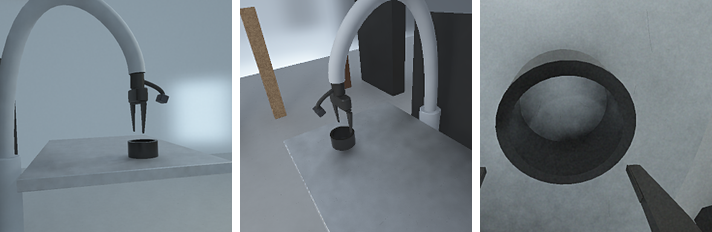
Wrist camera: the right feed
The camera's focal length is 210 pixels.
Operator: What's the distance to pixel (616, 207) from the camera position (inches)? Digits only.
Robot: 9.9
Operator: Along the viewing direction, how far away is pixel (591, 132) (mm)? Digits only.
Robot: 191
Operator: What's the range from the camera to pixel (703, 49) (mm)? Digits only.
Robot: 179
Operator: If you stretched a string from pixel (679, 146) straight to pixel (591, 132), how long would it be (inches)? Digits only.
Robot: 4.2
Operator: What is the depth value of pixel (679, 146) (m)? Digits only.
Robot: 0.224
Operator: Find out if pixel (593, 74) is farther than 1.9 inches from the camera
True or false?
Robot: True
